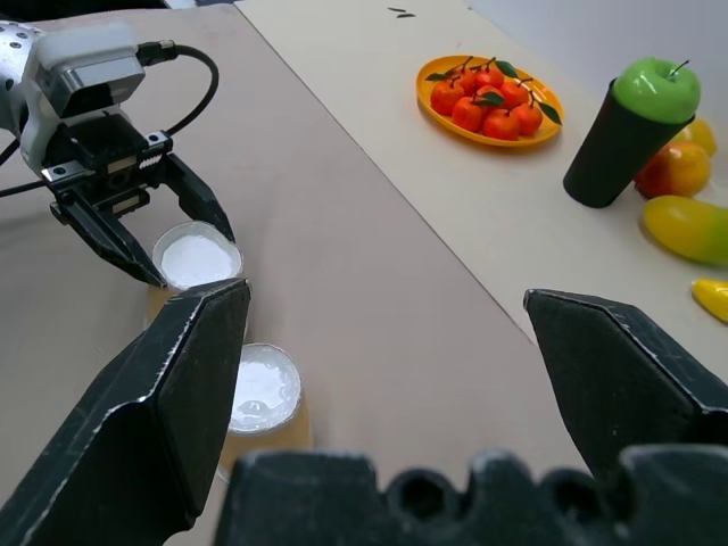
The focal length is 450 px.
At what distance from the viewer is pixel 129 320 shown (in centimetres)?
32.0

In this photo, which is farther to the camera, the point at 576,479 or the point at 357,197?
the point at 357,197

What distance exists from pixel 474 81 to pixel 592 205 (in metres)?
0.21

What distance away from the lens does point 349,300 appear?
37.7 cm

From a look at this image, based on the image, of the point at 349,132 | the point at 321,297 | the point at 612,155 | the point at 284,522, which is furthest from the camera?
the point at 349,132

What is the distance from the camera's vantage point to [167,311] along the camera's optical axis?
7.3cm

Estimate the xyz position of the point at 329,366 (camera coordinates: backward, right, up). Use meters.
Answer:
(-0.337, -0.024, -0.073)

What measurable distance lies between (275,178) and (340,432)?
0.863 feet

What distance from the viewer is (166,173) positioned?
31.3cm

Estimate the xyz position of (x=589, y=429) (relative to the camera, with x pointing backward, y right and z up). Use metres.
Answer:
(-0.077, 0.039, -0.028)

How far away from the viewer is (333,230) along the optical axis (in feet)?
1.39

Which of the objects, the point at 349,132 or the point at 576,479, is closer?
the point at 576,479

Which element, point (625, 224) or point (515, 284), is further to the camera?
point (625, 224)

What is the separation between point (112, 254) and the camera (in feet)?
0.85

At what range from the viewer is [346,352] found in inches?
13.68

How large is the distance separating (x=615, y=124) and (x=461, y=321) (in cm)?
25.2

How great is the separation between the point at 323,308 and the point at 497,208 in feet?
0.76

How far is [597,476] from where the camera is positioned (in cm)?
7.5

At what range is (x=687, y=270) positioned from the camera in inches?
18.31

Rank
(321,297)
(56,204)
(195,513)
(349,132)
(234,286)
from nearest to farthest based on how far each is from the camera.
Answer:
(195,513)
(234,286)
(56,204)
(321,297)
(349,132)

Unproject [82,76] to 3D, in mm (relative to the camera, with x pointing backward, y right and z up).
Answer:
(-223, -140, 96)

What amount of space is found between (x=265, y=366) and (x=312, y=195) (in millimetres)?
244

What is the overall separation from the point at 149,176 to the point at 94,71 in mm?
87
